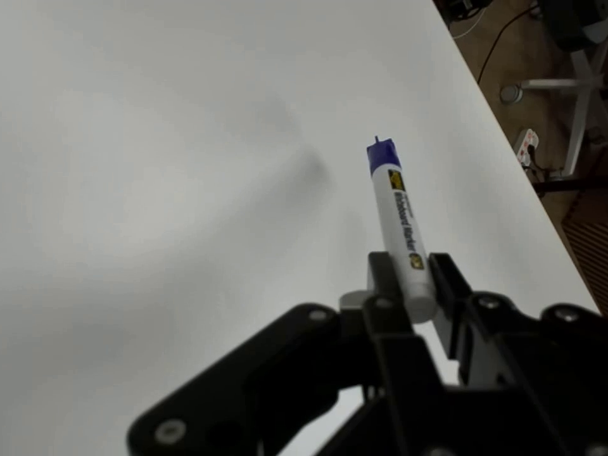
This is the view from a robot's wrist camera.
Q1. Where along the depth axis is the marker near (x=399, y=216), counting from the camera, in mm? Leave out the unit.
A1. 177

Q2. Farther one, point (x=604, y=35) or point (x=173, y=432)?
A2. point (x=604, y=35)

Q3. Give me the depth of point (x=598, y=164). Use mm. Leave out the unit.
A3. 1937

